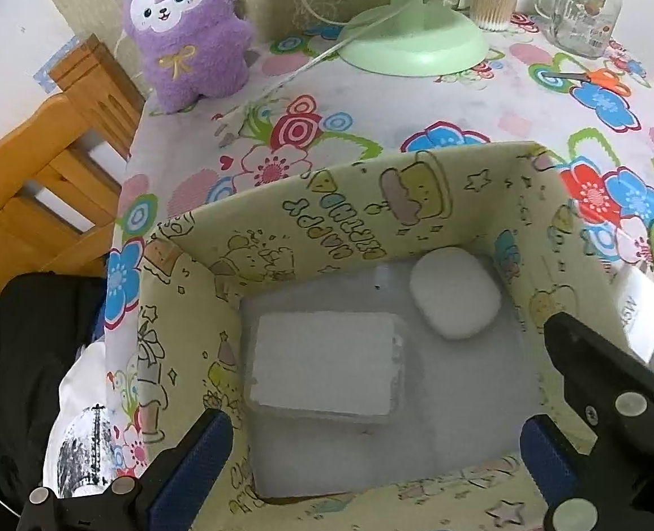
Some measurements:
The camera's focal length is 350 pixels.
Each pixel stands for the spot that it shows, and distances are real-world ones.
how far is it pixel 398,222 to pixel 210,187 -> 192mm
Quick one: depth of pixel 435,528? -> 86mm
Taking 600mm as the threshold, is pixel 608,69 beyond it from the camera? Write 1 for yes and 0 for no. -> 0
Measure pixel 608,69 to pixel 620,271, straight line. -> 329mm
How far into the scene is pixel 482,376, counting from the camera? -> 177mm
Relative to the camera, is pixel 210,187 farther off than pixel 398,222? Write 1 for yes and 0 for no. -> 1
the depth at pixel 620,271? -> 170mm
